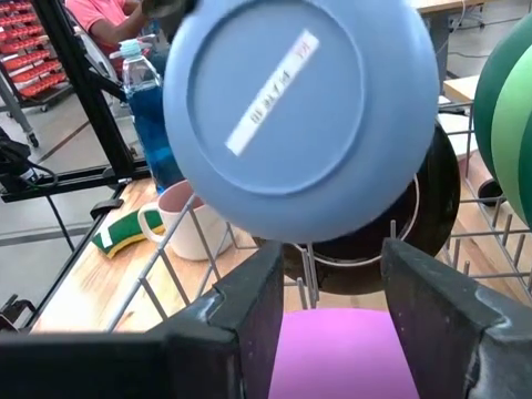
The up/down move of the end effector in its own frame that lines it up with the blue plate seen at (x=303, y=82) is 4.6 cm up.
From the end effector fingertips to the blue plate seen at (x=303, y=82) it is 12.9 cm.
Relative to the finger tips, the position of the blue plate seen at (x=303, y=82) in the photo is higher.
